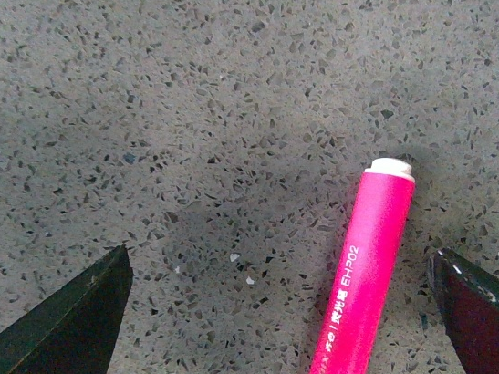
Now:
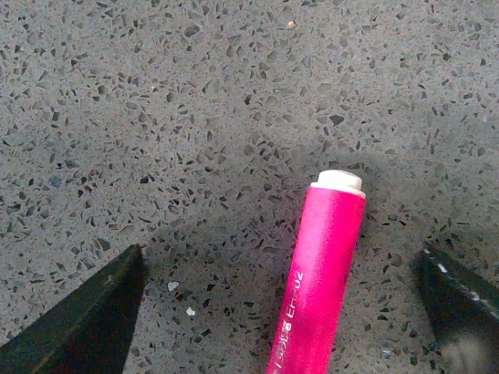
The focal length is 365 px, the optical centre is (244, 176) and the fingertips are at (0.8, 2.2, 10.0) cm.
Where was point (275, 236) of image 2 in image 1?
[328, 216]
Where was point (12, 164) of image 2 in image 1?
[89, 141]
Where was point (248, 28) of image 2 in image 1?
[310, 27]
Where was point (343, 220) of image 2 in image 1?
[396, 201]
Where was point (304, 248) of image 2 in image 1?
[358, 226]
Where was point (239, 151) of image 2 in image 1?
[298, 138]
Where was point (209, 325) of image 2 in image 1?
[266, 293]
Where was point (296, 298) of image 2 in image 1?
[351, 269]
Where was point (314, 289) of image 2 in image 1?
[369, 261]
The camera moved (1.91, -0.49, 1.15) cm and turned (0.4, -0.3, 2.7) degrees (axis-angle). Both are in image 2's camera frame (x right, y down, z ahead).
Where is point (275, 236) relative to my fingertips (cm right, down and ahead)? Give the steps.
In image 1: (328, 216)
Lens distortion: small
Without the rotation = (328, 216) rotated by (-0.4, 0.3, -2.7) degrees = (332, 215)
Parallax in x = 332 − 275 = 57 px
Pixels from centre = 332 − 244 = 88 px
Depth = (focal length × move right − pixels from centre × move ahead) / parallax = (365 × 1.91 − 88 × 1.15) / 57 = (697.15 − 101.2) / 57 = 595.95 / 57 = 10.5 cm
Right of the camera = (x − centre x) × depth / focal length = (275 − 244) × 10.5 / 365 = 0.9 cm
Down from the camera = (y − centre y) × depth / focal length = (236 − 176) × 10.5 / 365 = 1.7 cm
Offset = (right, down, depth) − fingertips = (0.9, 1.7, 10.5) − (0.8, 2.2, 10.0) = (0.1, -0.5, 0.5) cm
Between the fingers? maybe
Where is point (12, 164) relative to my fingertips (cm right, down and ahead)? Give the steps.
In image 1: (89, 141)
Lens distortion: small
Without the rotation = (89, 141) rotated by (-0.4, 0.3, -2.7) degrees = (90, 151)
Parallax in x = 90 − 12 = 78 px
Pixels from centre = 90 − 244 = -154 px
Depth = (focal length × move right − pixels from centre × move ahead) / parallax = (365 × 1.91 − (-154) × 1.15) / 78 = (697.15 − (-177.1)) / 78 = 874.25 / 78 = 11.2 cm
Right of the camera = (x − centre x) × depth / focal length = (12 − 244) × 11.2 / 365 = -7.1 cm
Down from the camera = (y − centre y) × depth / focal length = (164 − 176) × 11.2 / 365 = -0.4 cm
Offset = (right, down, depth) − fingertips = (-7.1, -0.4, 11.2) − (0.8, 2.2, 10.0) = (-7.9, -2.6, 1.2) cm
Between the fingers? no
